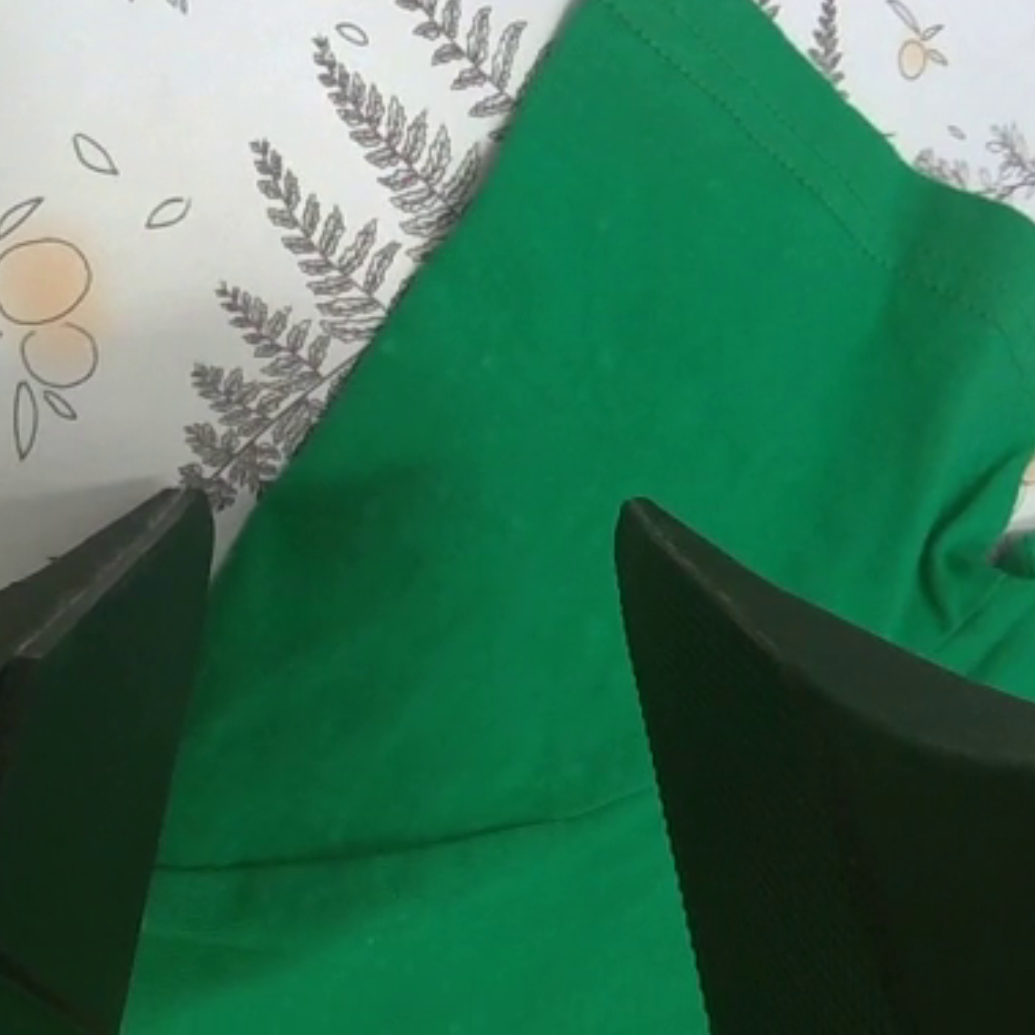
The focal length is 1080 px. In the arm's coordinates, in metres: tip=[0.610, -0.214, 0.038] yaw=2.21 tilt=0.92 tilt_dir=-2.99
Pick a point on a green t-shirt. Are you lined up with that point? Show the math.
Green t-shirt: at (703, 304)
Spot straight below the gripper: (346, 498)
Offset right in the image ~ 0.068 m
Offset up in the image ~ 0.029 m
Image right, in the arm's axes = (cos(yaw), sin(yaw)) = (cos(2.21), sin(2.21)) = (-0.597, 0.803)
Image up, in the arm's axes = (-sin(yaw), cos(yaw)) = (-0.803, -0.597)
Move = offset right * image right + offset up * image up = 0.068 * (-0.597, 0.803) + 0.029 * (-0.803, -0.597) = (-0.064, 0.037) m
New position = tip + move = (0.610, -0.214) + (-0.064, 0.037) = (0.546, -0.177) m
Length of the move = sqrt((-0.064)**2 + 0.037**2) = 0.074 m
Lined up (within 0.02 m)? 0.074 >= 0.02, so no
